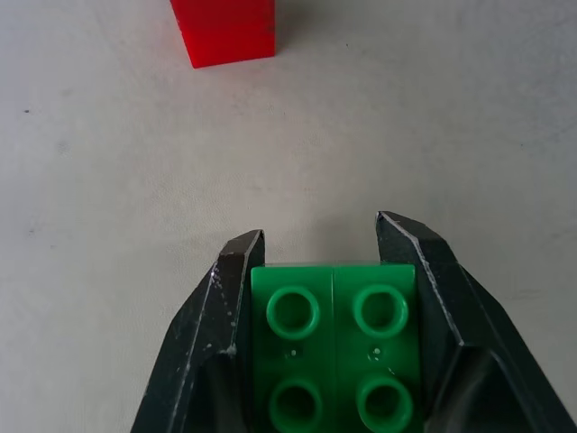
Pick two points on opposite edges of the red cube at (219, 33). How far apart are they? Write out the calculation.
Physical size ≈ 3.1 cm
Endpoints: (182, 33), (274, 33)
Size in pixels = 274 - 182 = 92 px
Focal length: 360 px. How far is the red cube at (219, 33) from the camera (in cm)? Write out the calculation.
Depth = focal length * physical size / size in pixels = 360 * 3.1 / 92 = 12.1 cm
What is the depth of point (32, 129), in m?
0.121
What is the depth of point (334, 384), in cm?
6.7
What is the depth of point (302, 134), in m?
0.123
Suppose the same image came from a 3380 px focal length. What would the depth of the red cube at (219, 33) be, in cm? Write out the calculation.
Depth = focal length * physical size / size in pixels = 3380 * 3.1 / 92 = 113.9 cm
